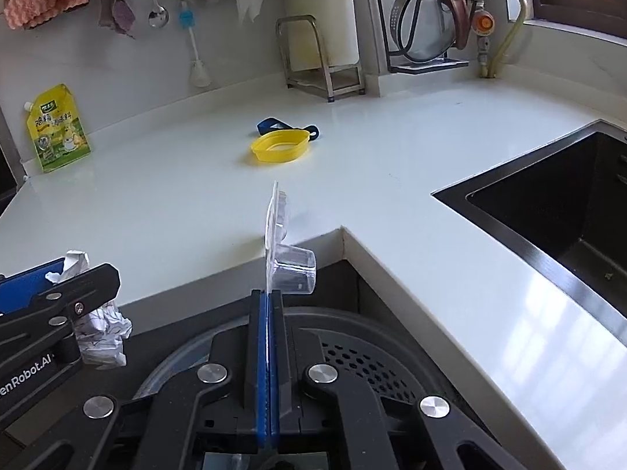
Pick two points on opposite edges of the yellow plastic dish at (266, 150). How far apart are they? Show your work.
True size ≈ 7.7 cm
Edge pixels: (250, 145), (308, 145)
Apparent size = 308 − 250 = 58 px
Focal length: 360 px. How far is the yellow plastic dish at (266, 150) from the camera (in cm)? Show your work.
Distance from the camera = focal length × true size / apparent size = 360 × 7.7 / 58 = 47.8 cm
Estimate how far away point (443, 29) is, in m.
0.552
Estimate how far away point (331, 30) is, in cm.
53.3
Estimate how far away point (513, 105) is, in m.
0.471
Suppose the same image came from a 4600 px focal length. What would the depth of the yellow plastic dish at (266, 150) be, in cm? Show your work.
Distance from the camera = focal length × true size / apparent size = 4600 × 7.7 / 58 = 610.7 cm
